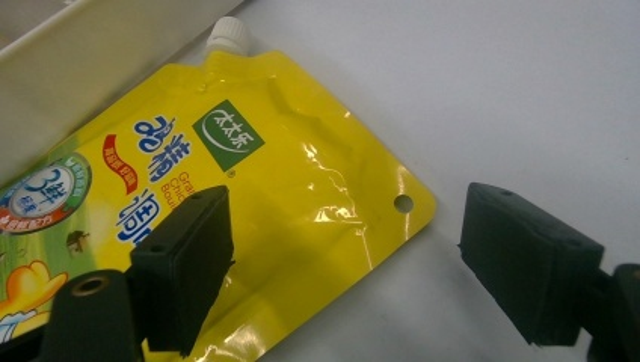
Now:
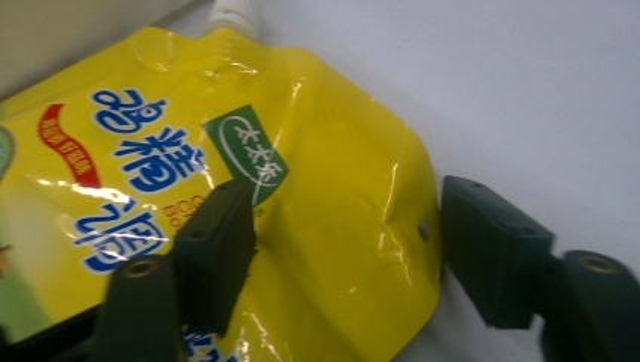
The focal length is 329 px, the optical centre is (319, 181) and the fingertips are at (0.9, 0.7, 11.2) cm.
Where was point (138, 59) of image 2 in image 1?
[161, 90]
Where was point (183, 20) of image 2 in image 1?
[195, 49]
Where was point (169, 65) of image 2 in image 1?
[182, 89]
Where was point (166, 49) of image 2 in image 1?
[179, 77]
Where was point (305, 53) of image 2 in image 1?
[276, 56]
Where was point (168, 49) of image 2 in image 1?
[180, 77]
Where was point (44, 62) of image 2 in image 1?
[98, 99]
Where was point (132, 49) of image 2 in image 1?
[157, 82]
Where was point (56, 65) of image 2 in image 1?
[107, 99]
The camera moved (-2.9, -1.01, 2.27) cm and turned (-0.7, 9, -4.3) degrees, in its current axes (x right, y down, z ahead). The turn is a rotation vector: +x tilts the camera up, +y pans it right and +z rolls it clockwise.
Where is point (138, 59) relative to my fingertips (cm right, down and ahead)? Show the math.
In image 1: (161, 90)
Lens distortion: small
Without the rotation = (161, 90) rotated by (0.7, -9, 4.3) degrees = (99, 62)
Disparity in x = 99 - 138 = -39 px
Pixels from centre = 99 - 319 = -220 px
Depth = (focal length * move right - pixels from centre * move ahead) / disparity = (329 * (-2.9) - (-220) * 2.27) / (-39) = (-954.1 - (-499.4)) / (-39) = -454.7 / (-39) = 11.7 cm
Right of the camera = (x - centre x) * depth / focal length = (138 - 319) * 11.7 / 329 = -6.4 cm
Down from the camera = (y - centre y) * depth / focal length = (59 - 181) * 11.7 / 329 = -4.3 cm
Offset = (right, down, depth) - fingertips = (-6.4, -4.3, 11.7) - (0.9, 0.7, 11.2) = (-7.3, -5.0, 0.5) cm
Between the fingers? no
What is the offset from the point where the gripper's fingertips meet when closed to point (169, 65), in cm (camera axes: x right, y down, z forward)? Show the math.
In image 1: (182, 89)
Lens distortion: small
Without the rotation = (182, 89) rotated by (0.7, -9, 4.3) degrees = (124, 64)
Disparity in x = 124 - 169 = -45 px
Pixels from centre = 124 - 319 = -195 px
Depth = (focal length * move right - pixels from centre * move ahead) / disparity = (329 * (-2.9) - (-195) * 2.27) / (-45) = (-954.1 - (-442.65)) / (-45) = -511.45 / (-45) = 11.4 cm
Right of the camera = (x - centre x) * depth / focal length = (169 - 319) * 11.4 / 329 = -5.2 cm
Down from the camera = (y - centre y) * depth / focal length = (65 - 181) * 11.4 / 329 = -4.0 cm
Offset = (right, down, depth) - fingertips = (-5.2, -4.0, 11.4) - (0.9, 0.7, 11.2) = (-6.1, -4.7, 0.2) cm
Between the fingers? no
